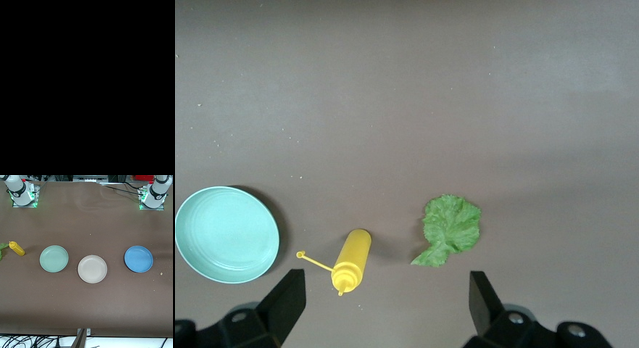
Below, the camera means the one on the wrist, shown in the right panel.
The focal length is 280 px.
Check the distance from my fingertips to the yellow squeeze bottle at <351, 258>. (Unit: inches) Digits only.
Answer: 11.5
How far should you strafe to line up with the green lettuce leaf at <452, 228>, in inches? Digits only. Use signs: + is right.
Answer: 3.9
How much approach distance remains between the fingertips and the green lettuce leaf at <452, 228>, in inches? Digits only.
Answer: 14.7
